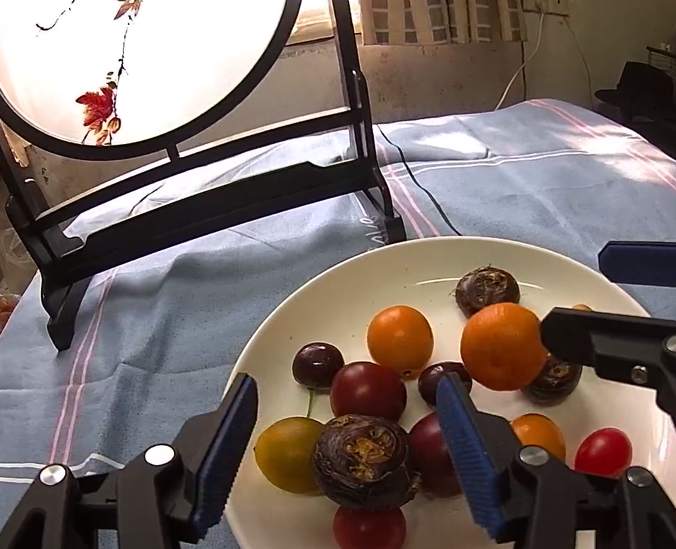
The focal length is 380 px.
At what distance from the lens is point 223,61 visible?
0.902ft

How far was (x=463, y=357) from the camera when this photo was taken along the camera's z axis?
163 millimetres

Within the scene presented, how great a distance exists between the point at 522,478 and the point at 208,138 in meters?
1.057

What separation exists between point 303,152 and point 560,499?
0.508 metres

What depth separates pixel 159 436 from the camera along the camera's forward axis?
0.692 feet

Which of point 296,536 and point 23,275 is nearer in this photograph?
point 296,536

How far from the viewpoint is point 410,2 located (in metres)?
0.680

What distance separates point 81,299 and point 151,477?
1.233 ft

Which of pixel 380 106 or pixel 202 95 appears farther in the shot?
pixel 380 106

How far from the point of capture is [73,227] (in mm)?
483

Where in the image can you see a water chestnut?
(365, 462)

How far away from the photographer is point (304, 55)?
2.871ft

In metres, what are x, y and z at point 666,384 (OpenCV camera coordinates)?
(0.079, 0.026, 0.064)

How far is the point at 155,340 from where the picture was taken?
270 millimetres

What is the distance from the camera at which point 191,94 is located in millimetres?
281

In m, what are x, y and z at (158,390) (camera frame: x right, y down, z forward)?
(-0.129, 0.081, 0.242)

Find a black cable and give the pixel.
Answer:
(427, 195)

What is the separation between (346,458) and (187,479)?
76mm

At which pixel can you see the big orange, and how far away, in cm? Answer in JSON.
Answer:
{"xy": [501, 344], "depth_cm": 14.7}

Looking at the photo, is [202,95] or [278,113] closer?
[202,95]
